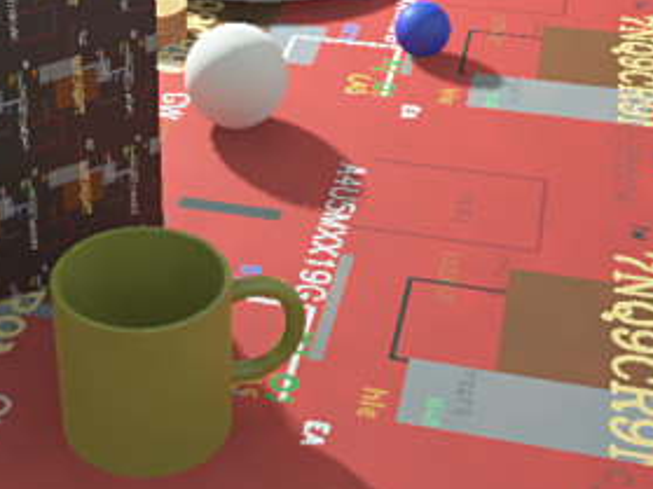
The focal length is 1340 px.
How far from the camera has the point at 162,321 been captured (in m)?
0.653

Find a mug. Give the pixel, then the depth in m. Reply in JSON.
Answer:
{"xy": [165, 373], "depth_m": 0.575}

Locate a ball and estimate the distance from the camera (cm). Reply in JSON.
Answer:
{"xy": [235, 76], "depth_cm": 82.7}

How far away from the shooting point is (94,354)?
570 millimetres

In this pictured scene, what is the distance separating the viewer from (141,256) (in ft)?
2.071

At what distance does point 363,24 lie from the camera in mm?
1007

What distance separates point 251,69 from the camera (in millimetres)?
828

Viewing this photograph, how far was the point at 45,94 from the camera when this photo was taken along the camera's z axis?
0.659 metres

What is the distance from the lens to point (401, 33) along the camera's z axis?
3.100ft

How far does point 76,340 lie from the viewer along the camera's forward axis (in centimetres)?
57.3
